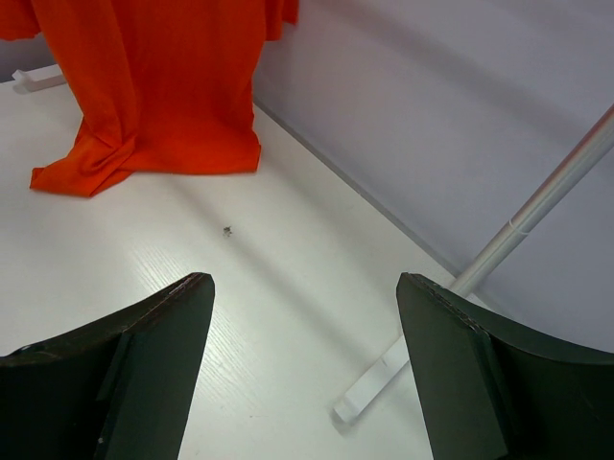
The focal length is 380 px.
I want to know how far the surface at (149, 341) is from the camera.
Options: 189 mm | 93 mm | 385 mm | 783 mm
93 mm

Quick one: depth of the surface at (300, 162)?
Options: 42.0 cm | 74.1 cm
74.1 cm

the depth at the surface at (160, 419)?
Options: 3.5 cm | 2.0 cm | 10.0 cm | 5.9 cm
10.0 cm

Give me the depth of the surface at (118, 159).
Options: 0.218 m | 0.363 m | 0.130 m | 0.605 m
0.605 m

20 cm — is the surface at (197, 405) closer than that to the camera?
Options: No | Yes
No

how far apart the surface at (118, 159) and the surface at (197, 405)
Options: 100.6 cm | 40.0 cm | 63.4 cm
40.0 cm

